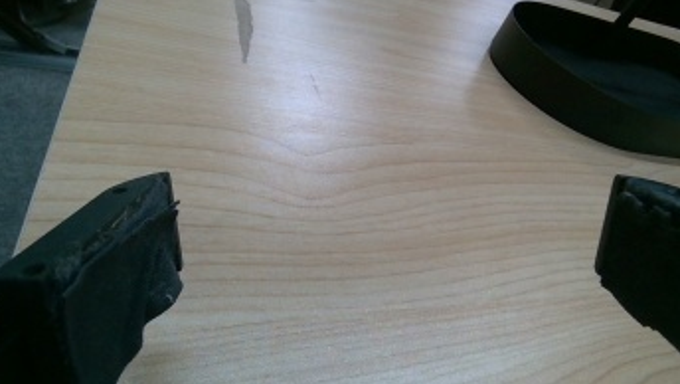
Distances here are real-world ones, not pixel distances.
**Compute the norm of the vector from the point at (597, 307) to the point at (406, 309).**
9.2 centimetres or so.

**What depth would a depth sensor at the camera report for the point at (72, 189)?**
Somewhere near 14.9 centimetres.

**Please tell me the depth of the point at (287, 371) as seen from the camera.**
It's 12.9 centimetres away.

